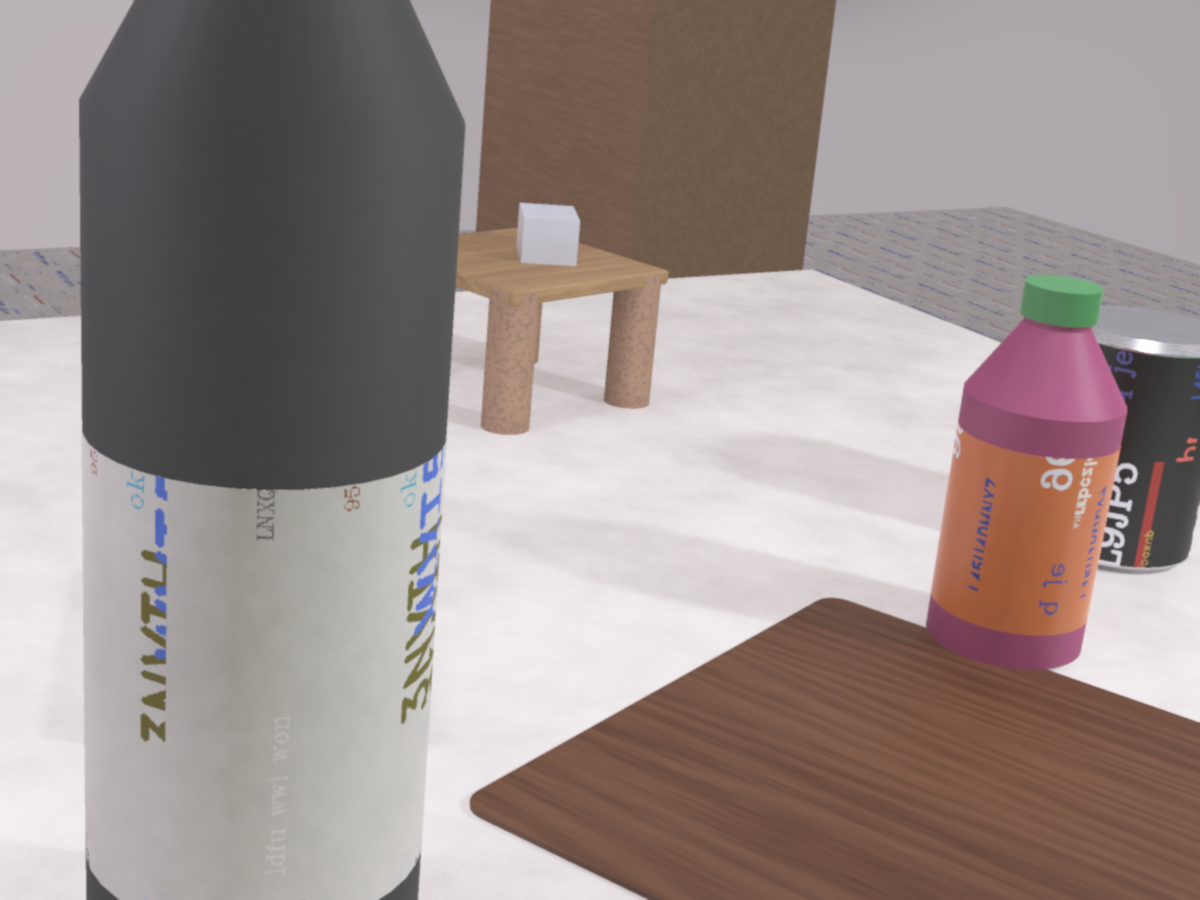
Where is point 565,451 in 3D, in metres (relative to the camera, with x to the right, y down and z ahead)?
(-0.018, 0.001, 0.916)

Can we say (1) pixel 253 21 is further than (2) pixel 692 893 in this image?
No

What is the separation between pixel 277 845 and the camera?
429mm

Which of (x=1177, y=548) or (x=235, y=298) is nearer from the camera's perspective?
(x=235, y=298)

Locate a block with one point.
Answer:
[548,234]

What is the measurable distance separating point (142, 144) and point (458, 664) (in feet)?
1.089

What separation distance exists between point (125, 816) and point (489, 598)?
309mm

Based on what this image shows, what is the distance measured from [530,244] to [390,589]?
560 millimetres

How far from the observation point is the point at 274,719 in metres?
0.417

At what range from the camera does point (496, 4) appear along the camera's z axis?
3.974 m

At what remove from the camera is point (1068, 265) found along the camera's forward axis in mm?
5842

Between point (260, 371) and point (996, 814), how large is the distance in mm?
324

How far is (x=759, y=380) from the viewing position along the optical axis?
1.069m

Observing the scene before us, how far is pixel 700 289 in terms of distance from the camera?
1275 millimetres

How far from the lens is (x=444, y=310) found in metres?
0.418

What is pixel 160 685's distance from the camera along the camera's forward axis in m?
0.417

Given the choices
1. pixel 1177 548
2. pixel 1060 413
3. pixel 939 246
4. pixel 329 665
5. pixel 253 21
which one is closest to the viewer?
pixel 253 21

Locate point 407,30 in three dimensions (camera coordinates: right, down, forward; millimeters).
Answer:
(-43, -93, 397)
